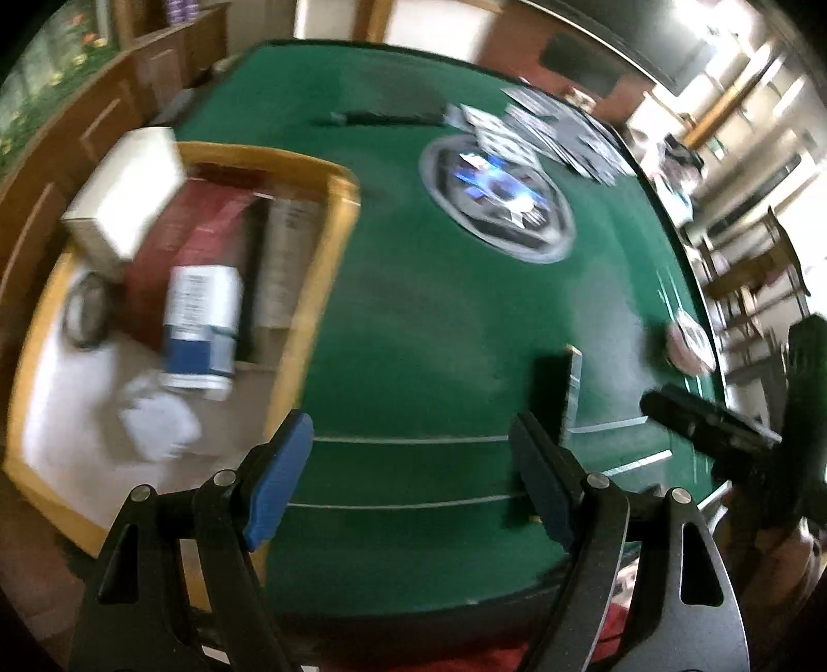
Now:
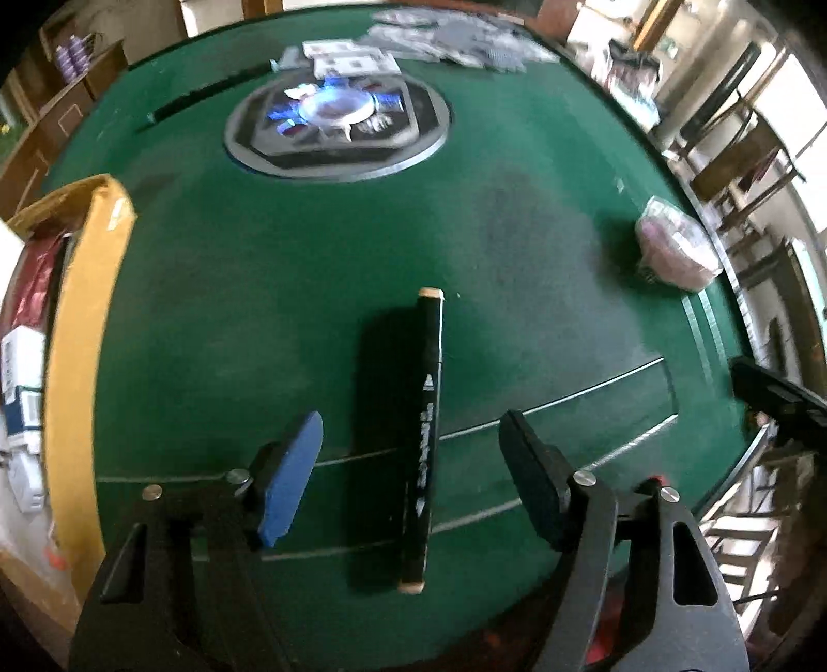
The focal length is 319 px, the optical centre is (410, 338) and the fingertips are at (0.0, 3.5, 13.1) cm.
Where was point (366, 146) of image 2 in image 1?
[531, 234]
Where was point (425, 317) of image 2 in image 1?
[568, 363]
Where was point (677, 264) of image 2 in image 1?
[686, 357]
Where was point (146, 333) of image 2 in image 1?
[369, 321]
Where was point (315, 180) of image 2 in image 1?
[499, 249]
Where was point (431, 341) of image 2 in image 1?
[571, 377]
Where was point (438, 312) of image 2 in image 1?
[574, 362]
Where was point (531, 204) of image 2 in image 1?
[613, 302]
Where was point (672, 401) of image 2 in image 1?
[669, 442]
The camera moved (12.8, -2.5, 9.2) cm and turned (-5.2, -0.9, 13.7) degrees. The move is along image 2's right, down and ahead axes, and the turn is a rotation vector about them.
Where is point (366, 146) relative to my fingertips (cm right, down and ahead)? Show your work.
In image 1: (531, 234)
Lens distortion: too large to triangulate
Depth by eye ≈ 20.1 cm
Right of the camera ≈ -3.2 cm
Down from the camera ≈ -13.9 cm
From the fingertips = (right, down, depth) - fingertips = (-3.2, -13.9, 20.1) - (0.0, 3.5, 13.1) = (-3.2, -17.4, 7.0) cm
Between the fingers? no
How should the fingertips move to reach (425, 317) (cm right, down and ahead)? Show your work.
In image 1: (568, 363)
Lens distortion: too large to triangulate
Depth by eye ≈ 15.0 cm
Right of the camera = (x - centre x) * depth / focal length = (425 - 410) * 15.0 / 319 = 0.7 cm
Down from the camera = (y - centre y) * depth / focal length = (317 - 338) * 15.0 / 319 = -1.0 cm
From the fingertips = (right, down, depth) - fingertips = (0.7, -1.0, 15.0) - (0.0, 3.5, 13.1) = (0.7, -4.5, 1.9) cm
Between the fingers? no
